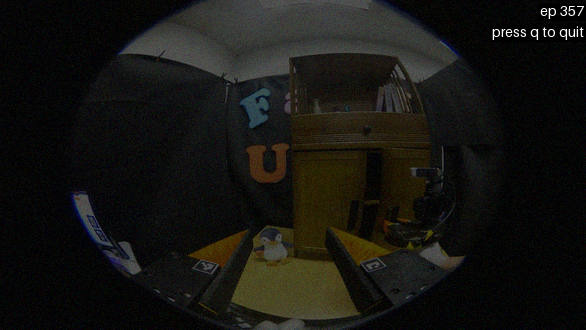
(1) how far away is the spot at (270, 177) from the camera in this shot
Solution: 983 mm.
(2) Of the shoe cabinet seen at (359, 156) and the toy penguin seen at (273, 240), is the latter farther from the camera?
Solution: Yes.
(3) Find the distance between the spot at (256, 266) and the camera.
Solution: 503 mm.
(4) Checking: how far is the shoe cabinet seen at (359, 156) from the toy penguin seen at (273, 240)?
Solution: 488 mm.
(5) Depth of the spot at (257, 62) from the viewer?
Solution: 1052 mm.
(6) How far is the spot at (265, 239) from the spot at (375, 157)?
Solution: 548 mm.
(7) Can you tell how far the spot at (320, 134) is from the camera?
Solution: 482 mm.
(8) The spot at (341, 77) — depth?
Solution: 654 mm.
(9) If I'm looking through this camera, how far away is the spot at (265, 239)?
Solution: 530 mm.
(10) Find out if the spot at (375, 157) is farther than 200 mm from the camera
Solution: Yes.
